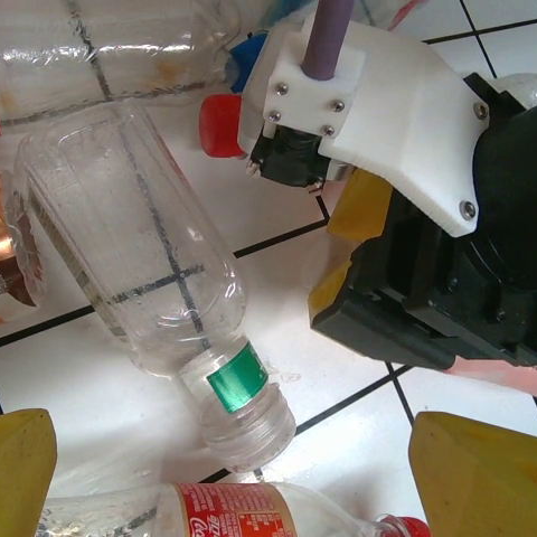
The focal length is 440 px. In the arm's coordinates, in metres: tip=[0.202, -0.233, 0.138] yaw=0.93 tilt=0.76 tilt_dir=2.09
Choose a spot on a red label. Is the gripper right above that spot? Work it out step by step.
Red label: pixel (217, 509)
Spot straight below the gripper: (134, 398)
Error right in the image ≈ 0.026 m
Error up in the image ≈ -0.039 m
Image right, in the arm's axes = (cos(yaw), sin(yaw)) = (cos(0.93), sin(0.93)) = (0.598, 0.802)
Image up, in the arm's axes = (-sin(yaw), cos(yaw)) = (-0.802, 0.598)
Move = error right × image right + error up × image up = 0.026 × (0.598, 0.802) + (-0.039) × (-0.802, 0.598) = (0.047, -0.002) m
Goal = tip + move = (0.202, -0.233) + (0.047, -0.002) = (0.249, -0.235) m
Length of the move = √(0.047² + (-0.002)²) = 0.047 m
Lined up (within 0.02 m)? 0.047 ≥ 0.02, so no
